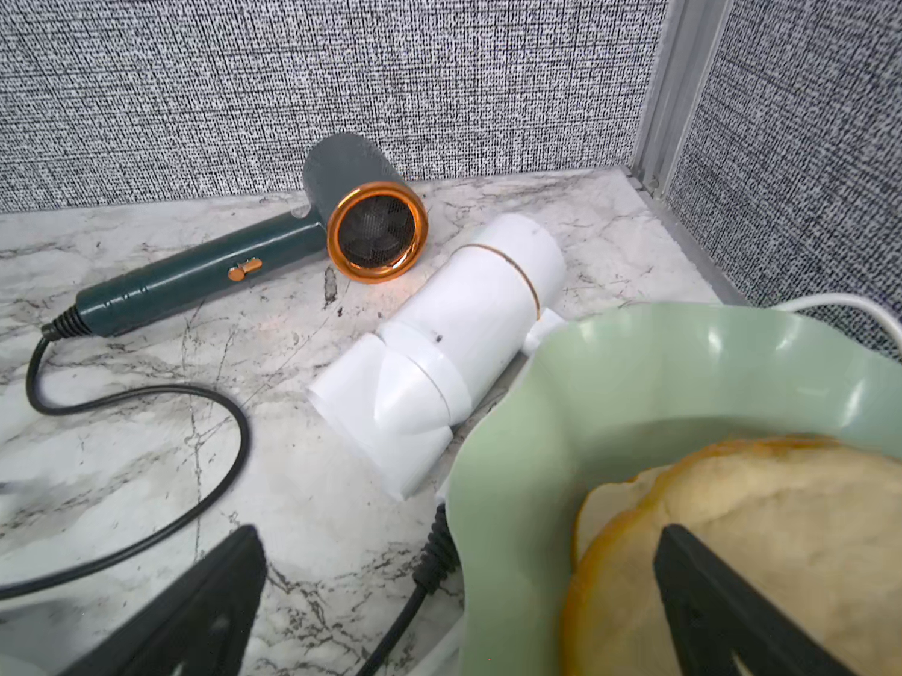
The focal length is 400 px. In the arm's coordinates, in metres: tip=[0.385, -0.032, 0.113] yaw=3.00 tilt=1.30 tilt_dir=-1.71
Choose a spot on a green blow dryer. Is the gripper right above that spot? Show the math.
Green blow dryer: pixel (367, 220)
Where the gripper would land: (467, 604)
Offset right in the image ≈ -0.074 m
Offset up in the image ≈ 0.234 m
Image right, in the arm's axes = (cos(yaw), sin(yaw)) = (cos(3.00), sin(3.00)) = (-0.990, 0.141)
Image up, in the arm's axes = (-sin(yaw), cos(yaw)) = (-0.141, -0.990)
Move = offset right · image right + offset up · image up = -0.074 · (-0.990, 0.141) + 0.234 · (-0.141, -0.990) = (0.040, -0.242) m
Goal = tip + move = (0.385, -0.032) + (0.040, -0.242) = (0.425, -0.274) m
Distance to move = √(0.040² + (-0.242)²) = 0.245 m
Lined up (within 0.02 m)? 0.245 ≥ 0.02, so no
